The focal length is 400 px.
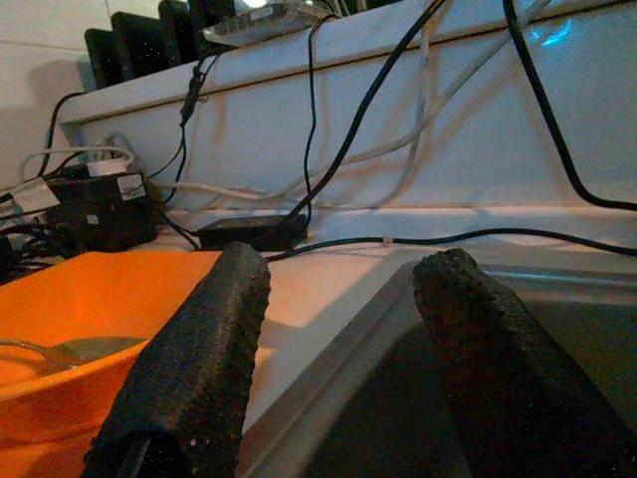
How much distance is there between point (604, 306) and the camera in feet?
0.936

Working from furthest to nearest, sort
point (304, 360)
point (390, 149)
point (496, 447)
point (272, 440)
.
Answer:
1. point (390, 149)
2. point (304, 360)
3. point (272, 440)
4. point (496, 447)

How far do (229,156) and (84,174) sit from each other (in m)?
0.238

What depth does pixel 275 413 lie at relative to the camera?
0.213 meters

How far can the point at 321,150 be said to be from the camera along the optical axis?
46.1cm

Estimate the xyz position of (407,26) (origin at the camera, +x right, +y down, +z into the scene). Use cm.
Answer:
(8.5, -19.2, 36.2)

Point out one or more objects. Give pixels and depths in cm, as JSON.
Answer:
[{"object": "bowl", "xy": [91, 299], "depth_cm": 30.7}]

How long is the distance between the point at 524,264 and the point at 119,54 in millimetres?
678

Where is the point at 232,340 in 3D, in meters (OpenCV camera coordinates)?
(-0.014, 0.018, 0.068)

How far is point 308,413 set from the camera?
21.0 centimetres

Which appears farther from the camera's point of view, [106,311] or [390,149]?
[390,149]

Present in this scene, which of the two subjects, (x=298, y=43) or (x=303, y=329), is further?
(x=298, y=43)

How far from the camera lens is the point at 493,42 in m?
0.342

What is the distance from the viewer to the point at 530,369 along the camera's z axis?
2.49 inches

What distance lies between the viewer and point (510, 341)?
0.068 meters

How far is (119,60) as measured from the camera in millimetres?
655

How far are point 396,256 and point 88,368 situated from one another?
1.006 feet

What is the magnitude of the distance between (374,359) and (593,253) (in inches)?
9.24
